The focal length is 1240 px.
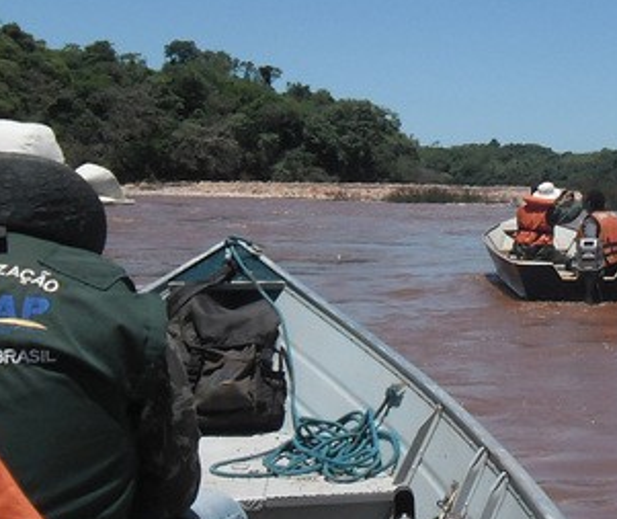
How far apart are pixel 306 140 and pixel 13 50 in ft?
43.2

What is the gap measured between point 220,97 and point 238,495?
5390 cm

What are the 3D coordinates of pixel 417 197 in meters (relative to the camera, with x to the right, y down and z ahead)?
(3.93, -2.22, 44.74)

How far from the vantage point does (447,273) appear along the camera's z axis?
19.1 m

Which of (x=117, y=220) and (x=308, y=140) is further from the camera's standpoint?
(x=308, y=140)

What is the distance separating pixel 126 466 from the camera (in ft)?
7.55

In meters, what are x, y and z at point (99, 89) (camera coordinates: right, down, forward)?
(-8.36, -6.84, 50.14)

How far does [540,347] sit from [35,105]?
35649 millimetres

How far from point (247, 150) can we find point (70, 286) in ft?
170

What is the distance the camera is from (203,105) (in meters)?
55.5

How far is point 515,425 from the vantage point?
8815 millimetres

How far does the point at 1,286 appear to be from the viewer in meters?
2.22

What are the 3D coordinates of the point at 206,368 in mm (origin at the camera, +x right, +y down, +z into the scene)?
(-374, 396, 4690)

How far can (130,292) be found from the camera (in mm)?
2284

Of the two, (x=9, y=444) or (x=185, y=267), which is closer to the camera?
(x=9, y=444)

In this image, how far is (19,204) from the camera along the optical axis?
2360 mm

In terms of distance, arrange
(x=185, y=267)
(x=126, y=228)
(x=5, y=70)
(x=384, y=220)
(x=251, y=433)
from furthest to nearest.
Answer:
1. (x=5, y=70)
2. (x=384, y=220)
3. (x=126, y=228)
4. (x=185, y=267)
5. (x=251, y=433)

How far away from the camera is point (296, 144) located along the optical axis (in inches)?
2204

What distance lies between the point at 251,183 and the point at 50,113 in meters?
8.45

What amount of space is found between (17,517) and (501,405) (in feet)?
28.1

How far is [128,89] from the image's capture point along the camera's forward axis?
51.0 m

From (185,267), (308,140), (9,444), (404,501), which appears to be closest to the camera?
(9,444)

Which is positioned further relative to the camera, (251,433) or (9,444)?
(251,433)
